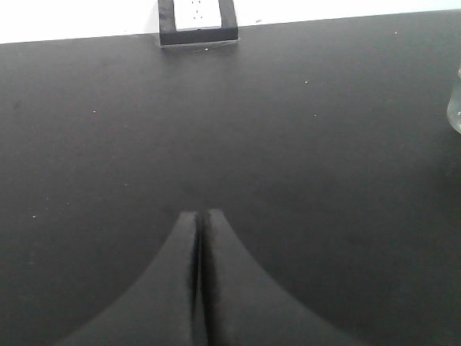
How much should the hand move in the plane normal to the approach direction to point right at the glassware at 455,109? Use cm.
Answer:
Right 26.7 cm and down 4.8 cm.
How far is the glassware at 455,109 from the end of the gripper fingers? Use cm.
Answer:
38.9 cm.
